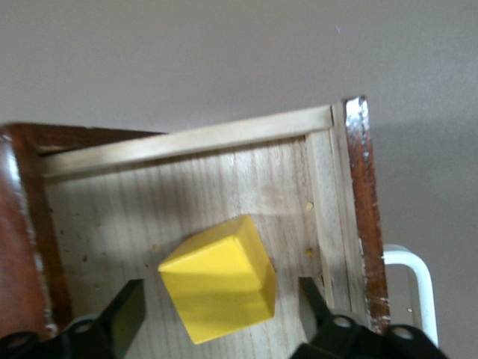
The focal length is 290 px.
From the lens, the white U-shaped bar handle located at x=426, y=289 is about 15 cm away.
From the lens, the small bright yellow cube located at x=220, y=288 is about 14 cm away.
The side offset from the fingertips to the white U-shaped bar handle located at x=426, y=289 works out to 11 cm to the right.
